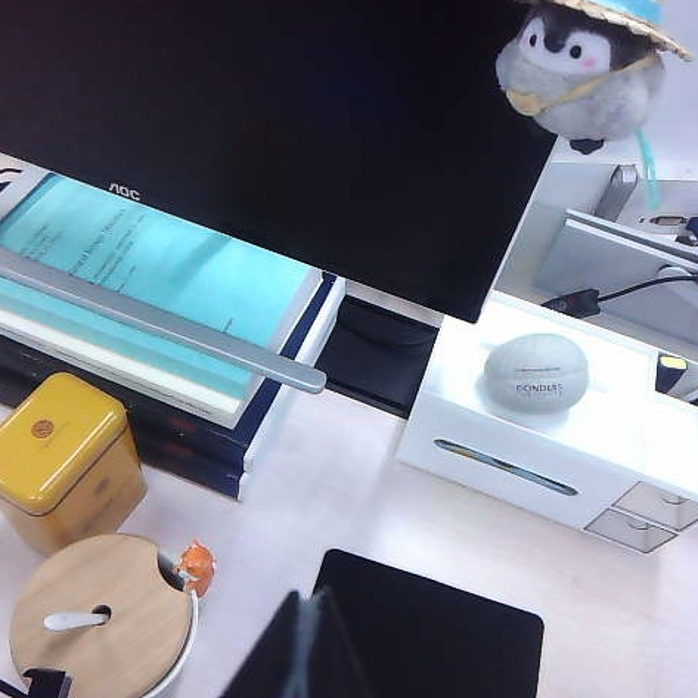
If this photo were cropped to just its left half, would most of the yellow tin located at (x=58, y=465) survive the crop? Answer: Yes
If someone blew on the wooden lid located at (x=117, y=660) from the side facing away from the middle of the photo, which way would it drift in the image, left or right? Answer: Right
